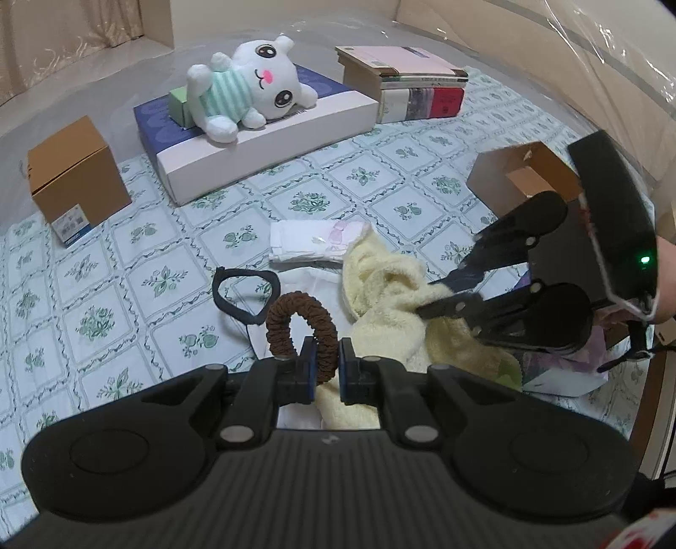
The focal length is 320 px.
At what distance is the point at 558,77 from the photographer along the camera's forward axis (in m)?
0.902

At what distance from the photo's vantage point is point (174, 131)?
0.383 metres

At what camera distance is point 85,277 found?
0.296 meters

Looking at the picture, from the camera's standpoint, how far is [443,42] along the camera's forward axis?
3.801ft

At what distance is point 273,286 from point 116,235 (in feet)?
0.785

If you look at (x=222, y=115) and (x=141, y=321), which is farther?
(x=222, y=115)

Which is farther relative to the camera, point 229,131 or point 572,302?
point 229,131

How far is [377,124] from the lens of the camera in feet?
1.724

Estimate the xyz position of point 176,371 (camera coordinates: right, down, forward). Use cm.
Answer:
(-14.0, 9.5, 25.3)

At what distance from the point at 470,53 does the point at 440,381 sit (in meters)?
1.580

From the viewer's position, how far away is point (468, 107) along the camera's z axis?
0.649 m

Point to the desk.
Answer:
[106,295]

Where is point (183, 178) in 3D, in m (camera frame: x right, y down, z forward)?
(-0.180, -0.109, 0.349)

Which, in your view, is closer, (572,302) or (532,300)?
(572,302)

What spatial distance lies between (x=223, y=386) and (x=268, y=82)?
1.260 feet

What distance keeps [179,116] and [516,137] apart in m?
0.693

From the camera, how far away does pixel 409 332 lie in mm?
243

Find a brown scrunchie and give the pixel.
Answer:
(301, 323)

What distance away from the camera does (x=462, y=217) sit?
1.333ft
